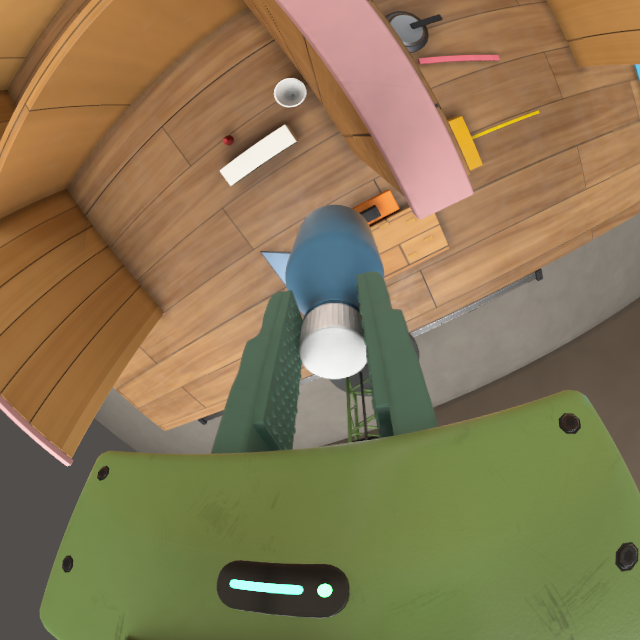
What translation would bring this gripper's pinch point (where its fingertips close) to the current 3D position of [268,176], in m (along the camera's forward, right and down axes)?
(0.477, -0.120, -0.305)

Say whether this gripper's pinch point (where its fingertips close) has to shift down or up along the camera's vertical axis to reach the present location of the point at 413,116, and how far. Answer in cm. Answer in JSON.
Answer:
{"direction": "up", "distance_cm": 8.3}

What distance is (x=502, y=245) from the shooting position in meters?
0.685

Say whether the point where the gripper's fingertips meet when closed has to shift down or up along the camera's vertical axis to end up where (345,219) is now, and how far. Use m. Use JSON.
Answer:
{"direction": "up", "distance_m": 0.045}

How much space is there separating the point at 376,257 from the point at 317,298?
0.140 feet

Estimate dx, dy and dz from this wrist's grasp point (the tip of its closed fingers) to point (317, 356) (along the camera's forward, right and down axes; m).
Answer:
(-0.027, -0.006, 0.029)

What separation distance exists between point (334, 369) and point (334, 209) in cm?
11.7

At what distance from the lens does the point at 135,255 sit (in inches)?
28.90

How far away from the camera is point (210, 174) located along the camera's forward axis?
61.7 centimetres

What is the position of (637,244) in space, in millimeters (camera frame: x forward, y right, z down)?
(1241, 2210, -526)

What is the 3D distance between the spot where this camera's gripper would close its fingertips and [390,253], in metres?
0.592

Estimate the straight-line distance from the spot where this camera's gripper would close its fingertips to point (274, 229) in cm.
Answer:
59.5

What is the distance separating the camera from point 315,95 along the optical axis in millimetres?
516

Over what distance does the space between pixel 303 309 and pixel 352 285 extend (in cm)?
2.9

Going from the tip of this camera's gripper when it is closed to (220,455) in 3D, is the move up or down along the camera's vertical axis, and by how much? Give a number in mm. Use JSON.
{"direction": "down", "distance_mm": 41}

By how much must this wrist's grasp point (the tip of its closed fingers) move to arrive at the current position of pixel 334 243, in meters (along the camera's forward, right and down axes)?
(0.002, 0.002, -0.023)

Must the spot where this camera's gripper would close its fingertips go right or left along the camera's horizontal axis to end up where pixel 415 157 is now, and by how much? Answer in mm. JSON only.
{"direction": "right", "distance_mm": 43}

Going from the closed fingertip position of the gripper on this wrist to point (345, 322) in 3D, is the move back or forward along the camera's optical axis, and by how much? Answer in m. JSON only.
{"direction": "back", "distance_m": 0.033}

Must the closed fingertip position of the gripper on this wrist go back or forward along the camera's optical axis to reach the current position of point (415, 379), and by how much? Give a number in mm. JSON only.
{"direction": "back", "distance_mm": 75}

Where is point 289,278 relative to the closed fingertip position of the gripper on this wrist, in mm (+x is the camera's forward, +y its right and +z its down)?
(14, -21, -7)
